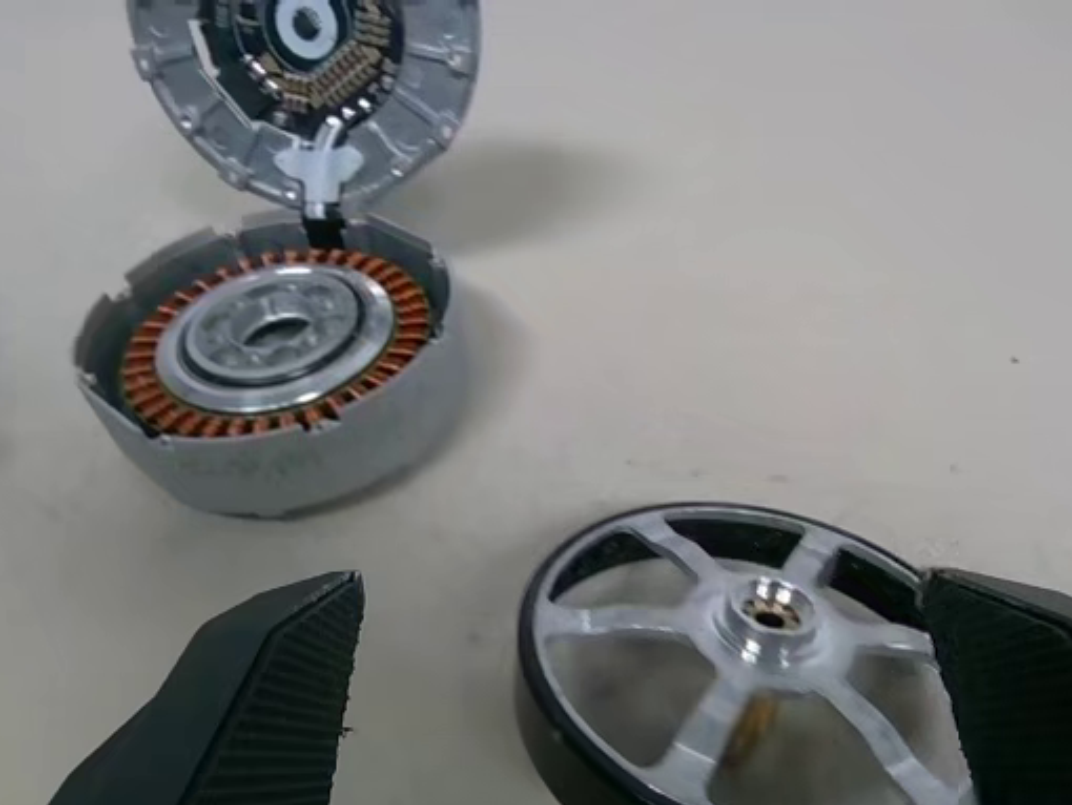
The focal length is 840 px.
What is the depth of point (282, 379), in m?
0.20
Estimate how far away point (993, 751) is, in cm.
8.7
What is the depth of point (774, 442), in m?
0.20
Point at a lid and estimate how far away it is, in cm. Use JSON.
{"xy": [318, 104], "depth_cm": 22.5}
